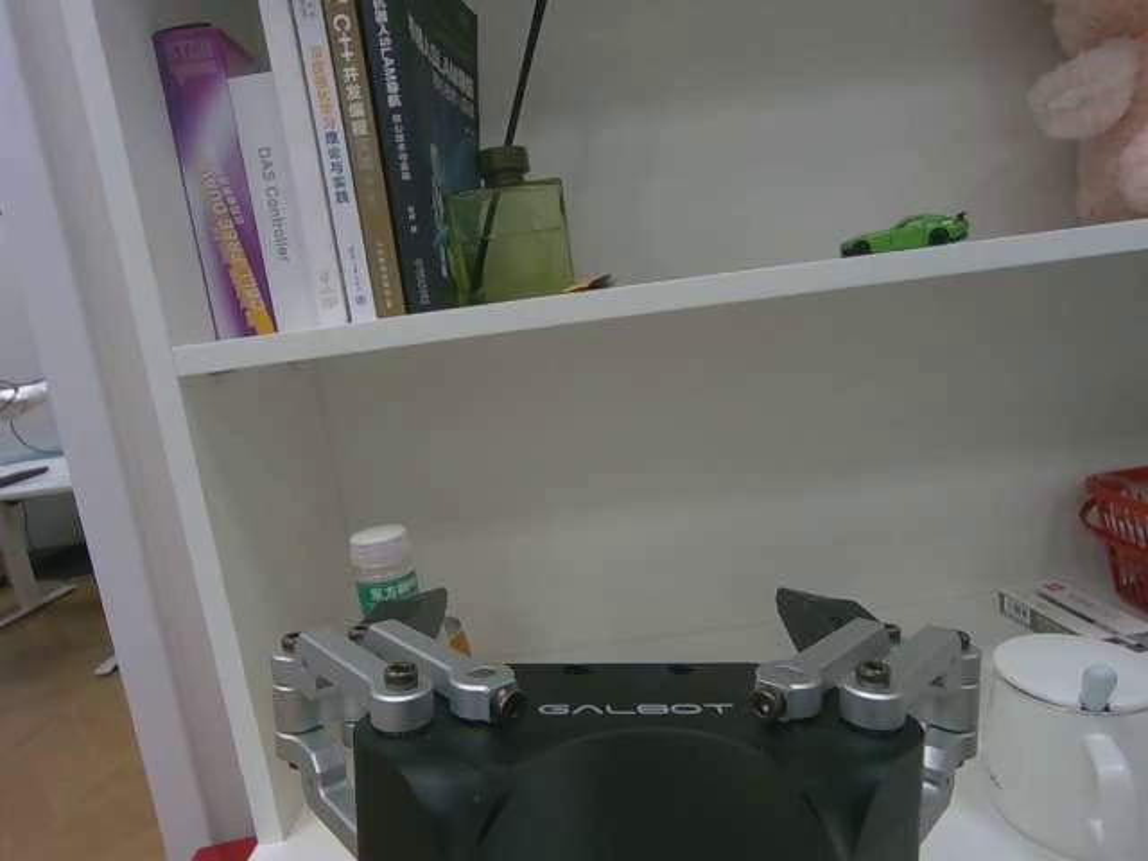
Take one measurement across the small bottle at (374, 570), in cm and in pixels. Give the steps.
True size ≈ 4.0 cm
Endpoints: (353, 575), (413, 563)
Apparent size = sqrt((413 - 353)^2 + (575 - 563)^2) = 61 px
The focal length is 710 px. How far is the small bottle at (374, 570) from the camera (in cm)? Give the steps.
Depth = focal length * true size / apparent size = 710 * 4.0 / 61 = 46.6 cm
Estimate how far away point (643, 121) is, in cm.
63.5
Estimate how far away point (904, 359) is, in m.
0.674
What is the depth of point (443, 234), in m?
0.502
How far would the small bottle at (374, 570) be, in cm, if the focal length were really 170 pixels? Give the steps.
Depth = focal length * true size / apparent size = 170 * 4.0 / 61 = 11.1 cm
